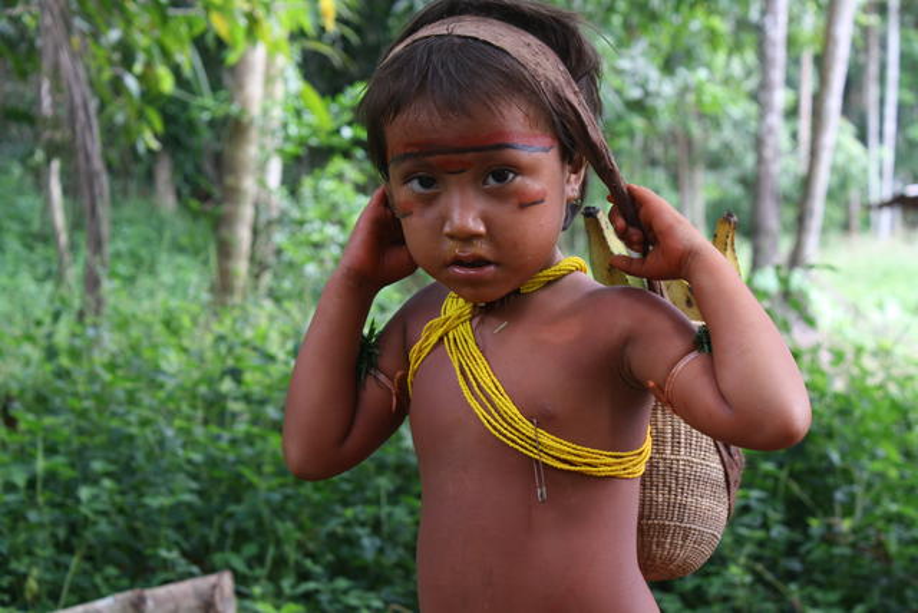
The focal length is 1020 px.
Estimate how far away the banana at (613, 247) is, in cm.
179.1
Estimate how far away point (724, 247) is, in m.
1.75
